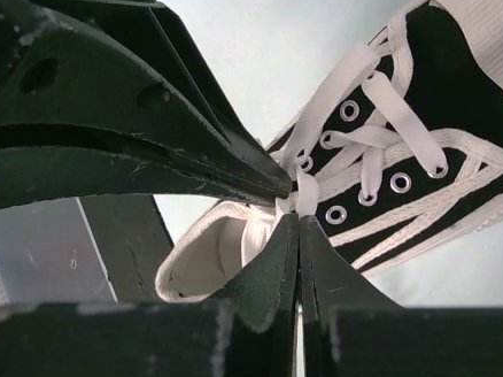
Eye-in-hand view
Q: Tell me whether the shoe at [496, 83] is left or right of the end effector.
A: Right
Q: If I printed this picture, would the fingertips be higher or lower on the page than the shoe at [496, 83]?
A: Lower
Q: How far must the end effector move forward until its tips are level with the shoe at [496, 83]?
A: 4.9 cm
